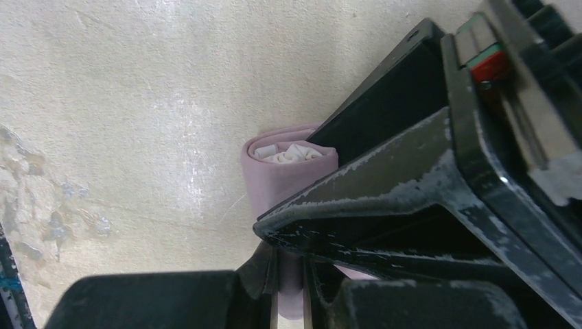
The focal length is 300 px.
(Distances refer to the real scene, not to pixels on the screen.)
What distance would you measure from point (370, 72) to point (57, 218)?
0.18m

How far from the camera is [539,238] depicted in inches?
1.86

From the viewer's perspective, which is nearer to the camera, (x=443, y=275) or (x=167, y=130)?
(x=443, y=275)

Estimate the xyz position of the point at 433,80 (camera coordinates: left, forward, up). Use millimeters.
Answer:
(-47, 102, 30)

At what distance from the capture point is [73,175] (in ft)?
0.49

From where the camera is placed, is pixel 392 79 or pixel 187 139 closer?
pixel 392 79

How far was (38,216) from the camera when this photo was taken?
0.515 feet

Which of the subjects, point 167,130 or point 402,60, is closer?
point 402,60

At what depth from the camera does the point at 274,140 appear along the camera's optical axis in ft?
0.46

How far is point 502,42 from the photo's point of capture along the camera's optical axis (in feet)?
0.21

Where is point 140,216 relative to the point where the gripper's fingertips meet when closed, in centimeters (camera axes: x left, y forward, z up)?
(8.1, 1.2, 1.0)

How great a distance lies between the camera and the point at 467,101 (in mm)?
56

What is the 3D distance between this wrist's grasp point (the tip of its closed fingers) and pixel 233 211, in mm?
36

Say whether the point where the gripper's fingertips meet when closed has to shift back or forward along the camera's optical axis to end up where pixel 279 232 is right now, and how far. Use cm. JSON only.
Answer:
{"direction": "back", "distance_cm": 4.3}

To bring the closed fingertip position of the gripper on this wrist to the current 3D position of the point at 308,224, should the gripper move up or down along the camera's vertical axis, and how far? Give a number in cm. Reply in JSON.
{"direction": "up", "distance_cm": 1.9}

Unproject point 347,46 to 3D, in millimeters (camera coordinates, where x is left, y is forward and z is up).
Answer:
(-24, 136, 56)

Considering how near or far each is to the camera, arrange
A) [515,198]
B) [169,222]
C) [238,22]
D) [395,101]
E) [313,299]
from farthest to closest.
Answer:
[169,222], [238,22], [395,101], [313,299], [515,198]

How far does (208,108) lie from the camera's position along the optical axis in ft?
0.47

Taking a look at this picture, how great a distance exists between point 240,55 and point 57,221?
13.2 cm

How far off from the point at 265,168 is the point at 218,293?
83 millimetres

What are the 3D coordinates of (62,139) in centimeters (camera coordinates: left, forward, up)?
(11.6, 14.5, 1.4)

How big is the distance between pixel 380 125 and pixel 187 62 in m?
0.09

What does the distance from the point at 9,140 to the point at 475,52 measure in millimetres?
199

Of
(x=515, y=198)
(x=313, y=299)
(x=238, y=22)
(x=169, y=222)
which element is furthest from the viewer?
(x=169, y=222)

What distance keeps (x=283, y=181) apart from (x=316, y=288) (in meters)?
0.05

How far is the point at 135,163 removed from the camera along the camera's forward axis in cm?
15.0

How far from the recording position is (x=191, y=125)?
0.14 metres
